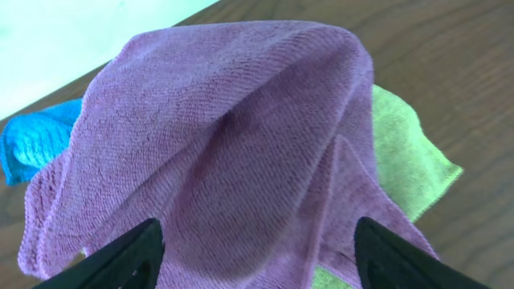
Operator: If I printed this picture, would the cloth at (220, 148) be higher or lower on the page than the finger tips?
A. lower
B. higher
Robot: B. higher
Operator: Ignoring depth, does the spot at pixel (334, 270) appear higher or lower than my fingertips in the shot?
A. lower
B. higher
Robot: A. lower
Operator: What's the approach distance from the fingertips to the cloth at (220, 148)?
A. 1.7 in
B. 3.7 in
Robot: A. 1.7 in
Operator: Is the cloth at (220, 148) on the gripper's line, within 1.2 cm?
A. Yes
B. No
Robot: B. No
